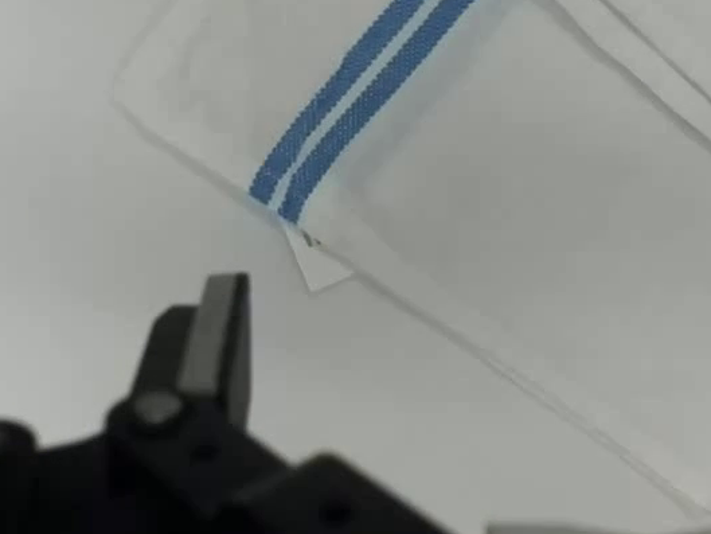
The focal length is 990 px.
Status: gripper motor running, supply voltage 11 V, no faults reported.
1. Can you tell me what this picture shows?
A dark gripper is near a white cloth with two blue stripes and a small white tag poking out from under its edge.
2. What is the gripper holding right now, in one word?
Nothing
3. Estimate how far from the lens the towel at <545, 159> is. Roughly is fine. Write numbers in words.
Sixteen inches.
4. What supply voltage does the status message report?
The reported supply voltage is 11 V.
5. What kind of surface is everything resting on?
A plain, whitish-grey surface
